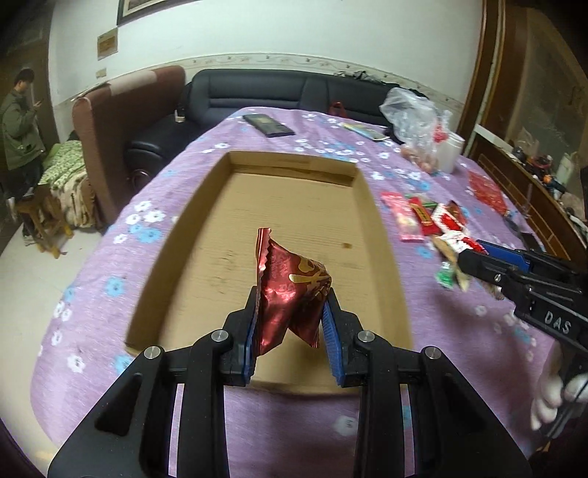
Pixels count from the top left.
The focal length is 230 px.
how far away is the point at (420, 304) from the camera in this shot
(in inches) 8.1 inches
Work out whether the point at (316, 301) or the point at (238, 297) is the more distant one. The point at (238, 297)
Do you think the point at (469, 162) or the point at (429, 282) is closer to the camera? The point at (429, 282)
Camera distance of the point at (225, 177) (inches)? 12.4 inches
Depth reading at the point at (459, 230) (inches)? 10.9 inches
